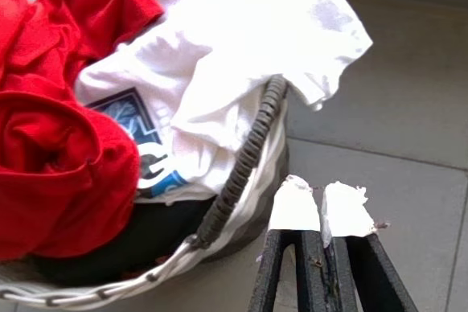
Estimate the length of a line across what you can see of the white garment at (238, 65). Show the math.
Physical size ≈ 24.0 cm
Endpoints: (78, 77), (357, 57)
Size in pixels = √((357 - 78)² + (77 - 57)²) = 280 px
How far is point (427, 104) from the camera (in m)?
0.76
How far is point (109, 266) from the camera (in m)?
0.45
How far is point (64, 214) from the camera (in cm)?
40.8
